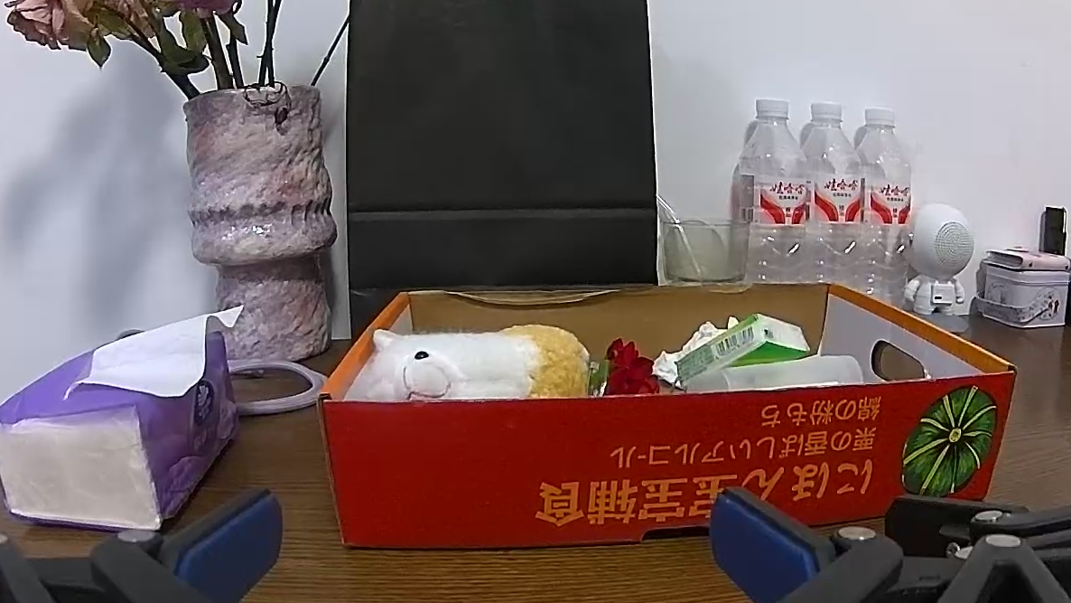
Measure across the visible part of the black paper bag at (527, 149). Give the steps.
Actual span ≈ 24.9 cm
Opposite edges: (346, 158), (655, 144)
Apparent span = √((655 − 346)² + (158 − 144)²) = 309 px
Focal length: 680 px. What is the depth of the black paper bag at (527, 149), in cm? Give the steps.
Distance = focal length × actual span ÷ apparent span = 680 × 24.9 ÷ 309 = 54.8 cm
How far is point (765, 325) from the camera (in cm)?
35.1
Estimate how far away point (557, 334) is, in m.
0.354
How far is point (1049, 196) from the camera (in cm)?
63.2
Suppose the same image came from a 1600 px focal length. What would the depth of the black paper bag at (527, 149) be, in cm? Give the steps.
Distance = focal length × actual span ÷ apparent span = 1600 × 24.9 ÷ 309 = 128.9 cm
